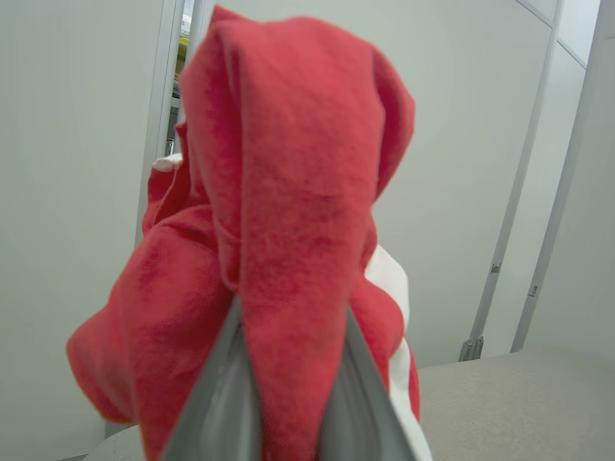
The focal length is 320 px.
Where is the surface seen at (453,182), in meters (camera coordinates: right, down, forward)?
(0.435, -0.143, 0.948)

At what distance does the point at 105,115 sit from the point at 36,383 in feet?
1.502

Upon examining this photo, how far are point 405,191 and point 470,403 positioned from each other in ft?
1.705

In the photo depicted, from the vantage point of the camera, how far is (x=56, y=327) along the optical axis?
0.490m

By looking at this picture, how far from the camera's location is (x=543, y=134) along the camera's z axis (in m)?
1.087

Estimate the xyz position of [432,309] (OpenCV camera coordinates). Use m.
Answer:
(0.410, 0.260, 1.043)

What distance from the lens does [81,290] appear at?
0.500 metres

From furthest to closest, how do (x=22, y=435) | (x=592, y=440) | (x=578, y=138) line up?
(x=578, y=138) > (x=22, y=435) > (x=592, y=440)

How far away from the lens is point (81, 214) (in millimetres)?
476

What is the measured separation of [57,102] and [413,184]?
77.9 cm

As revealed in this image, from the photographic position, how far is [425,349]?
1.073m

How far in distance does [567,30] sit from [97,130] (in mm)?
1387

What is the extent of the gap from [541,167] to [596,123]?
8.46 inches

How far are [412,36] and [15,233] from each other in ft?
2.876

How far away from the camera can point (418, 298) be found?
3.228 feet

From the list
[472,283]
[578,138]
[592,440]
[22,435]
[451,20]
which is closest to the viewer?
[592,440]

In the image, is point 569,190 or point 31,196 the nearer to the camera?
point 31,196

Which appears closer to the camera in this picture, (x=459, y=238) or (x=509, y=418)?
(x=509, y=418)

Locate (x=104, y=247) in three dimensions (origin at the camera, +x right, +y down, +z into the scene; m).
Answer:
(-0.340, 0.028, 0.505)

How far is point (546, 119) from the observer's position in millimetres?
1075

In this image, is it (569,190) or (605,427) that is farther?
(569,190)

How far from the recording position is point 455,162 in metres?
0.929

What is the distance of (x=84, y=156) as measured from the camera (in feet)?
1.516
